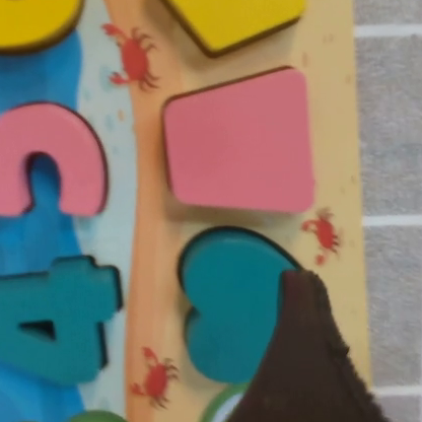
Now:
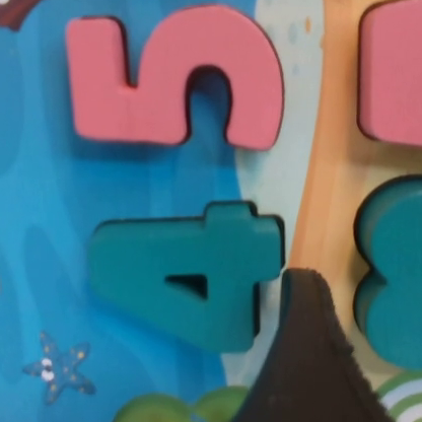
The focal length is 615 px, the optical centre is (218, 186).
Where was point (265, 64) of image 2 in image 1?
[85, 149]
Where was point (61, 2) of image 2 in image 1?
out of view
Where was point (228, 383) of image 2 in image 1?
[86, 408]
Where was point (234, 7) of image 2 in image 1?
[60, 103]
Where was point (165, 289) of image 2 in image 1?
[20, 334]
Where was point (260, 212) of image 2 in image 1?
[98, 263]
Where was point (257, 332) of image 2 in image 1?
[105, 362]
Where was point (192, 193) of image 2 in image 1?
[39, 252]
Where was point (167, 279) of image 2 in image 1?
[20, 326]
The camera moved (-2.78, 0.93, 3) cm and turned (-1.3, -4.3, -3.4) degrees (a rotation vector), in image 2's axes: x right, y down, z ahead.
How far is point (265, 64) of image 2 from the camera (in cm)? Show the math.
Match in image 1: (85, 149)
Lens distortion: small
Without the rotation = (85, 149) rotated by (1.3, 4.3, 3.4) degrees = (135, 129)
Disparity in x = 135 - 265 = -130 px
Pixels from centre = 135 - 218 = -83 px
Depth = (focal length * move right - pixels from centre * move ahead) / disparity = (615 * (-2.78) - (-83) * 3) / (-130) = (-1709.7 - (-249)) / (-130) = -1460.7 / (-130) = 11.2 cm
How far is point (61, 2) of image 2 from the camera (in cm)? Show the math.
Match in image 1: out of view, so can't triangulate
Depth by eye: about 11.8 cm
